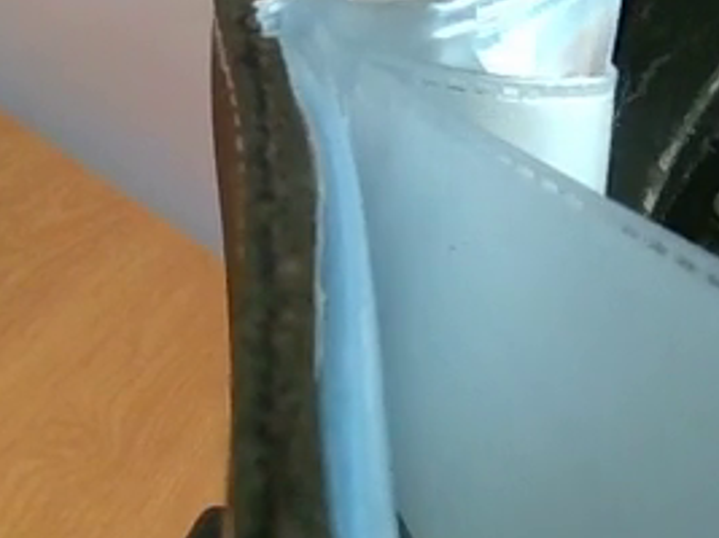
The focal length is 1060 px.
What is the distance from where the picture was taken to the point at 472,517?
0.330ft

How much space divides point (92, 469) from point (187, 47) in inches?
13.54

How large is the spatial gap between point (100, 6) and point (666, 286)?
73.5cm

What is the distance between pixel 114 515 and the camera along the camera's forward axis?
532 mm

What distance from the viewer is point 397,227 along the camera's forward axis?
9.4 cm

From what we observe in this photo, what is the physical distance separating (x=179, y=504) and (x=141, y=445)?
0.042 metres

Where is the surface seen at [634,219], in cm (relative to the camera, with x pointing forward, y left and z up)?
(9.4, -2.4, 0.4)

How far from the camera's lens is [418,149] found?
0.304ft

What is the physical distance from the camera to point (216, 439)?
61.9 cm

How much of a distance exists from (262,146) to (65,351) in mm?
553

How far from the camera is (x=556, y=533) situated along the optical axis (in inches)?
3.94

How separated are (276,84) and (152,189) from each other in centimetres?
74.3

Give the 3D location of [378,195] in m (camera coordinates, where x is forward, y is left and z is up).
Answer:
(0.093, -0.002, 0.007)

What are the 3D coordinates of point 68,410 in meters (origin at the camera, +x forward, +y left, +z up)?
(0.571, 0.159, -0.077)

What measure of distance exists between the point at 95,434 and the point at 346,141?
1.674ft

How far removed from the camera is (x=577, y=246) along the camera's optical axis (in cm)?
9.4

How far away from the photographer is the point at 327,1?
9.0cm

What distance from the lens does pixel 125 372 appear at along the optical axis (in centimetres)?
62.3
